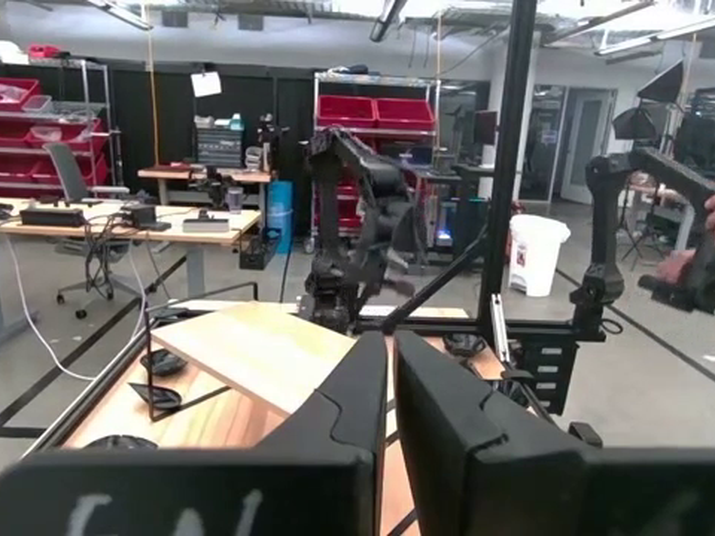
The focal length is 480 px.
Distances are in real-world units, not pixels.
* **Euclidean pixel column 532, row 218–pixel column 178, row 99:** 3.36 m.
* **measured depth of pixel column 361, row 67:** 4.50 m.
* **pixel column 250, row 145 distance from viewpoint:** 4.60 m.
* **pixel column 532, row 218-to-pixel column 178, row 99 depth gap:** 0.84 m.
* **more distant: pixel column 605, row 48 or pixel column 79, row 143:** Pixel column 605, row 48.
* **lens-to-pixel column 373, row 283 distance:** 0.83 m.
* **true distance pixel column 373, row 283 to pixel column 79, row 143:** 4.29 m.
